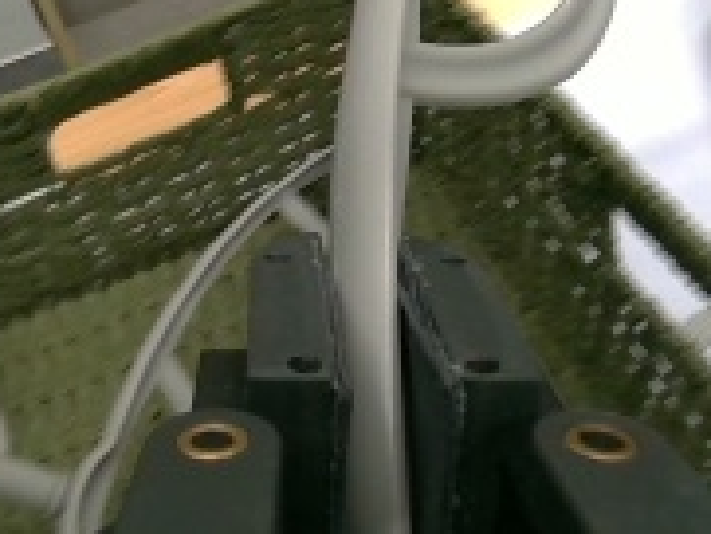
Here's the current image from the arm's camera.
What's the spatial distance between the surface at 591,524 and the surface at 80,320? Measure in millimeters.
345 millimeters.
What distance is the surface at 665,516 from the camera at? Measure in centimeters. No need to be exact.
7 centimeters.
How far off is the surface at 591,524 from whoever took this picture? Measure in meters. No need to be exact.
0.06 meters.
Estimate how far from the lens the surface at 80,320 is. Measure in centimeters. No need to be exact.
38 centimeters.
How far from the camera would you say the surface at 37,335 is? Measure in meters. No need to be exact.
0.37 meters.
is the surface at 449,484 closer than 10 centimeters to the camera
Yes.
